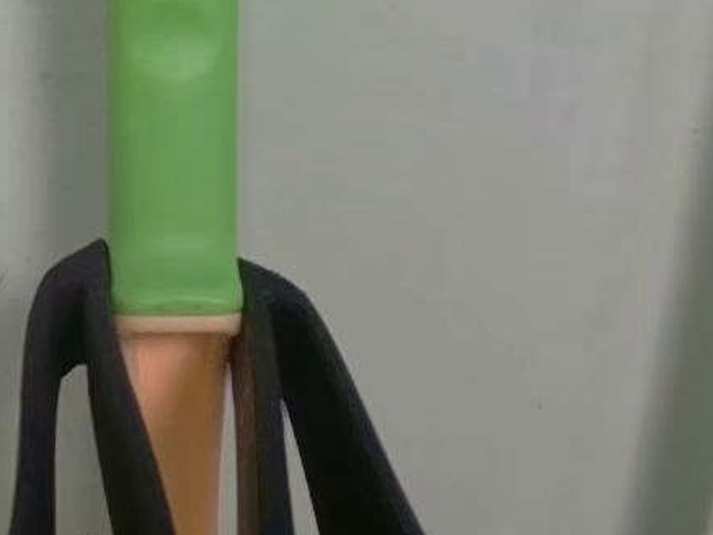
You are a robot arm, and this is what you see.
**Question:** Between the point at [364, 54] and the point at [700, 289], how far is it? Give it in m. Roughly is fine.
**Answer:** 0.06 m

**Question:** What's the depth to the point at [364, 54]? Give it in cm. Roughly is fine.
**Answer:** 15 cm

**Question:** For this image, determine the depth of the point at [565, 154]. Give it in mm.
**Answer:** 153 mm

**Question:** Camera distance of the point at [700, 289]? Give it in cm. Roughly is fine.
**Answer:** 16 cm

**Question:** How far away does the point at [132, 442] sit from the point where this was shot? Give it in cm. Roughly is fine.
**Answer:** 11 cm

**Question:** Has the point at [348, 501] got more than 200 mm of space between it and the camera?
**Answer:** No

